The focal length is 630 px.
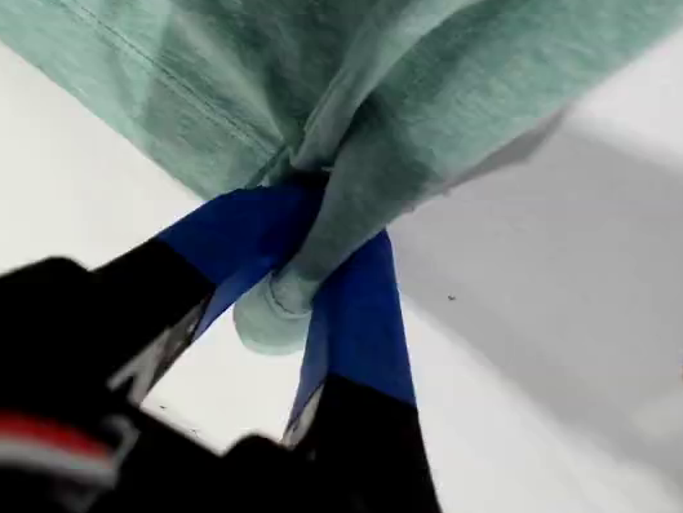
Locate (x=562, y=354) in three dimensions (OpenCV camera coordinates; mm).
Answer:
(47, 21, 136)

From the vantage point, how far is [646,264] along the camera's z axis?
11.4 cm

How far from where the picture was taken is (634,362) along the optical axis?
0.13m

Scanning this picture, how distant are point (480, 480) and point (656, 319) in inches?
3.11

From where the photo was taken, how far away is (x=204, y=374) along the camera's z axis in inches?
8.15

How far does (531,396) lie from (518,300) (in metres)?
0.03

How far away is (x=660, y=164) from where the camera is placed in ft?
0.33

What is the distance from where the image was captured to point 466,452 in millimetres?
172

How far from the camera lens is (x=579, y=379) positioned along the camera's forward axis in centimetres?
14.0

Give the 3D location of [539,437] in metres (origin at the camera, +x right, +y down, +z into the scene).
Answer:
(0.049, 0.045, 0.158)

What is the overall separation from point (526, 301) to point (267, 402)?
10.3 centimetres

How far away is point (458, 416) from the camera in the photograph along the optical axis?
0.532 feet

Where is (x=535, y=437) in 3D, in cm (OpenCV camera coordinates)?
(4.8, 4.5, 15.9)

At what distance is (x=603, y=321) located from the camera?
0.13 m

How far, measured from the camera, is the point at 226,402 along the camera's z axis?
21.2 centimetres
